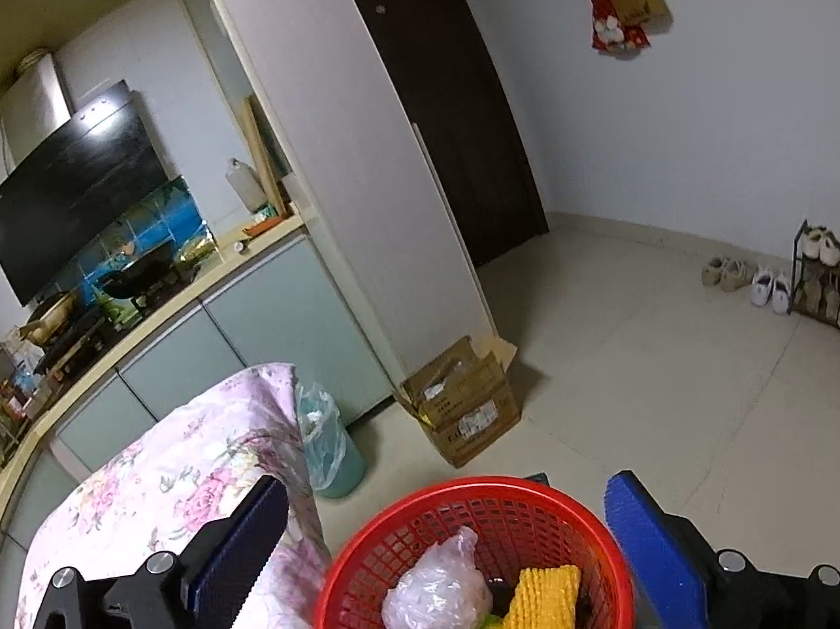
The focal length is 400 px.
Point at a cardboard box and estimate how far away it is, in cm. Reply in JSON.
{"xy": [462, 401], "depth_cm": 106.7}
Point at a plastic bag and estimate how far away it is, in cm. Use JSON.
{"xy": [441, 598], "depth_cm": 23.3}
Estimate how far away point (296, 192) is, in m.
0.933
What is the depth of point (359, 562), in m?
0.265
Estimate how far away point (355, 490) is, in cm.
122.3
